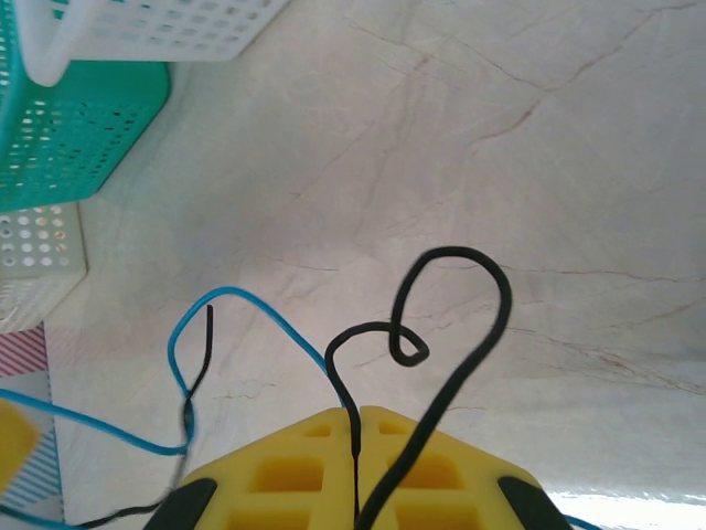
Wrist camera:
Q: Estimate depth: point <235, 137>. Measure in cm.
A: 28.0 centimetres
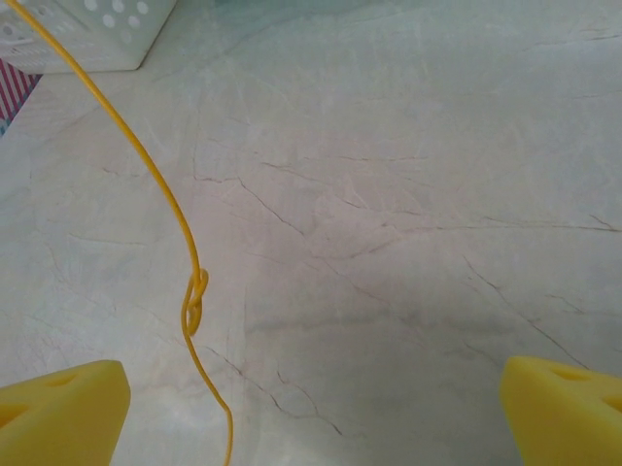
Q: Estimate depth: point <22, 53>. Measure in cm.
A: 37.1 centimetres
